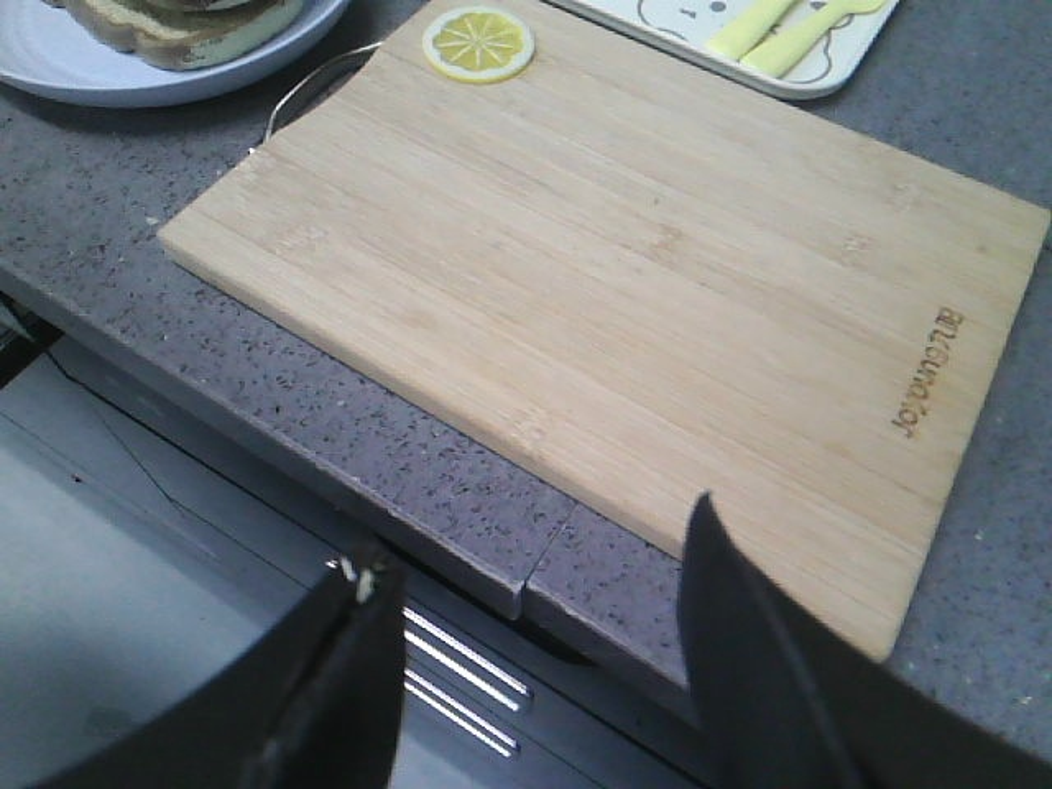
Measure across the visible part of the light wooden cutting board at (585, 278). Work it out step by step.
Actual span ≈ 32.7 cm
Edge pixels: (265, 146), (969, 437)
Apparent span = sqrt((969 - 265)^2 + (437 - 146)^2) = 762 px
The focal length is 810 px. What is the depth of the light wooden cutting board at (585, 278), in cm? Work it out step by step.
Distance from the camera = focal length * actual span / apparent span = 810 * 32.7 / 762 = 34.8 cm
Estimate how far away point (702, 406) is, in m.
0.316
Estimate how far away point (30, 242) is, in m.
0.367
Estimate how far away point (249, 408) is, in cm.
32.5
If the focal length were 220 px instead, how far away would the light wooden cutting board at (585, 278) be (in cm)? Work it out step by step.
Distance from the camera = focal length * actual span / apparent span = 220 * 32.7 / 762 = 9.4 cm
